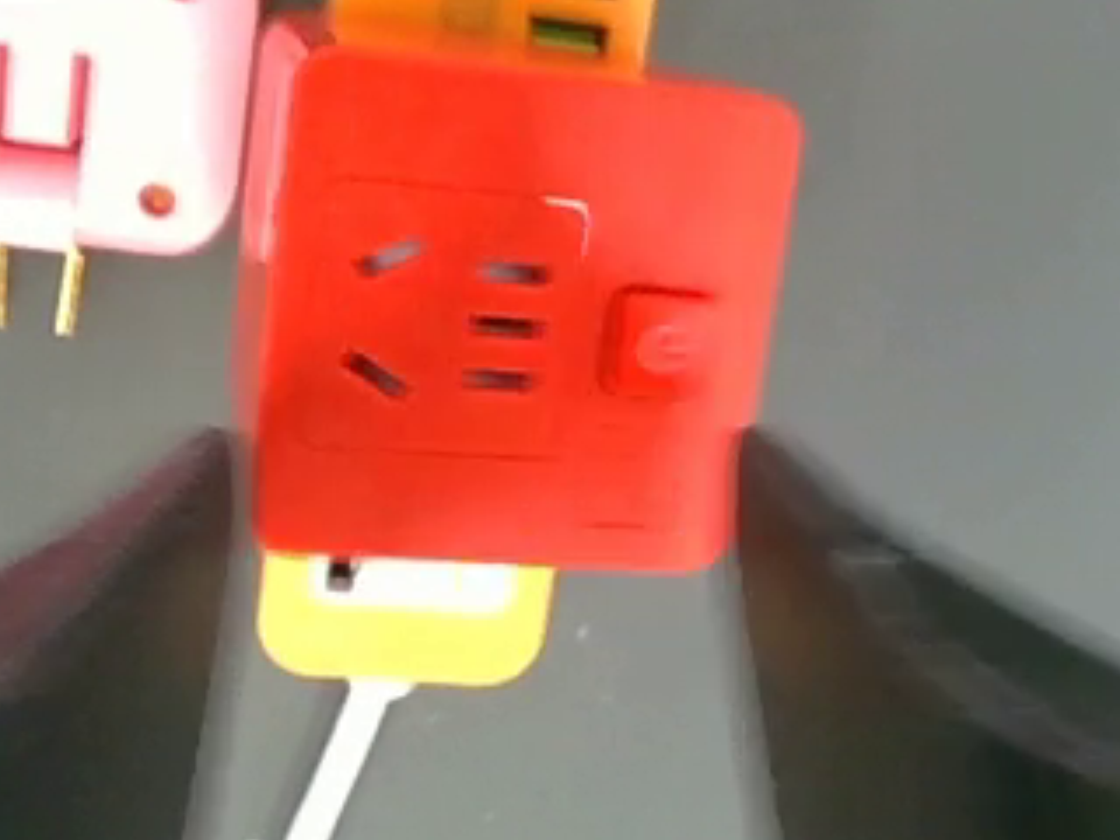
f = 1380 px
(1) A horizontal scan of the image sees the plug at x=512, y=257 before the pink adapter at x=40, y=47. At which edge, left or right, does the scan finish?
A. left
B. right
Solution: A. left
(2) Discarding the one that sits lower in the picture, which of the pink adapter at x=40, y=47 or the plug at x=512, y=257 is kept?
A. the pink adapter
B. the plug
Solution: A. the pink adapter
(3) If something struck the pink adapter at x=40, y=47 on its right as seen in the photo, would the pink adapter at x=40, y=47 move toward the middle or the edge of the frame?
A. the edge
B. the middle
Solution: A. the edge
